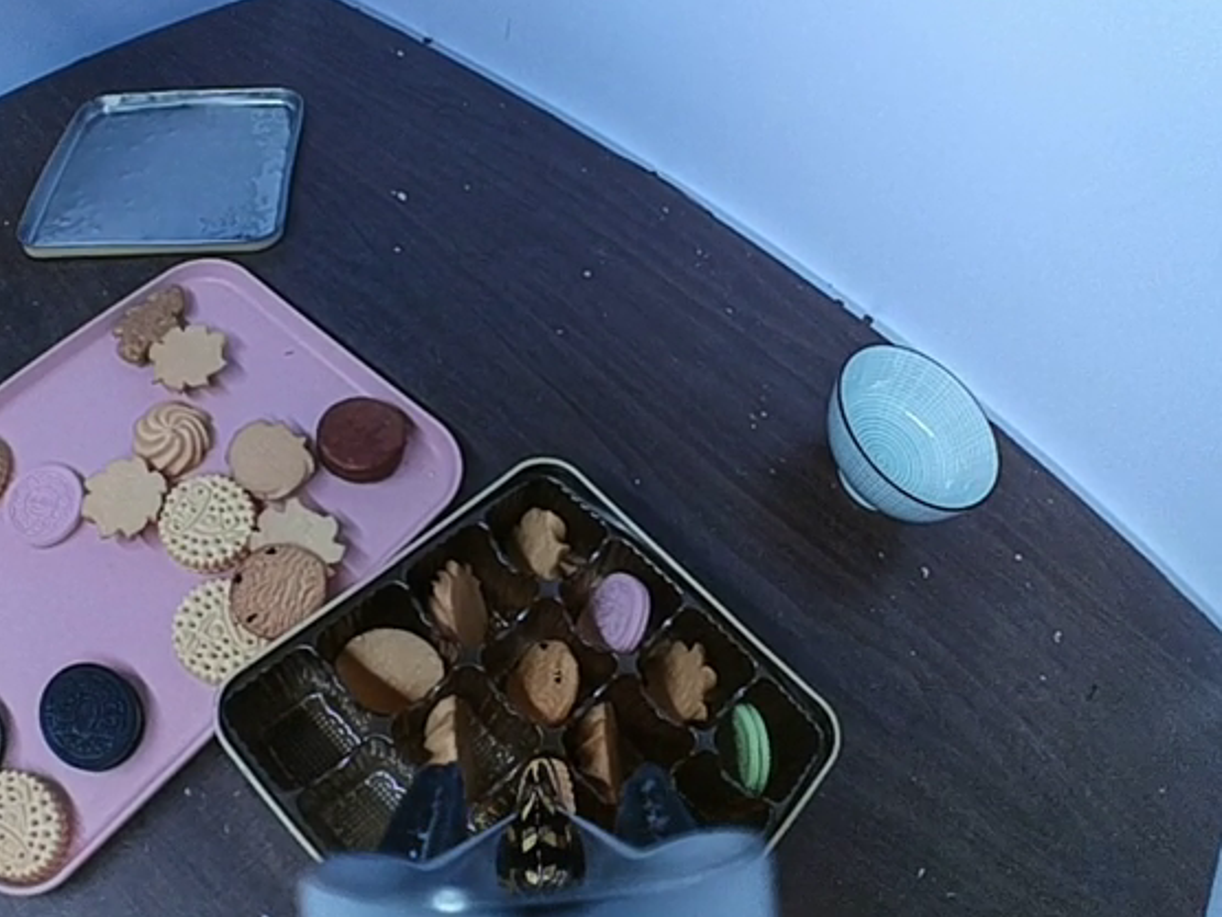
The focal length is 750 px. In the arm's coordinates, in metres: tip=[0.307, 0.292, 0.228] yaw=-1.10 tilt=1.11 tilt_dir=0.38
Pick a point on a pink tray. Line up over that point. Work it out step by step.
Pink tray: pixel (18, 612)
Where the gripper would land: (441, 873)
Offset right in the image ≈ -0.202 m
Offset up in the image ≈ 0.086 m
Image right, in the arm's axes = (cos(yaw), sin(yaw)) = (cos(-1.10), sin(-1.10)) = (0.454, -0.891)
Image up, in the arm's axes = (-sin(yaw), cos(yaw)) = (0.891, 0.454)
Move = offset right × image right + offset up × image up = -0.202 × (0.454, -0.891) + 0.086 × (0.891, 0.454) = (-0.015, 0.219) m
New position = tip + move = (0.307, 0.292) + (-0.015, 0.219) = (0.292, 0.511) m
Length of the move = √((-0.015)² + 0.219²) = 0.220 m
Lined up before moving (within 0.02 m)? 0.220 ≥ 0.02, so no
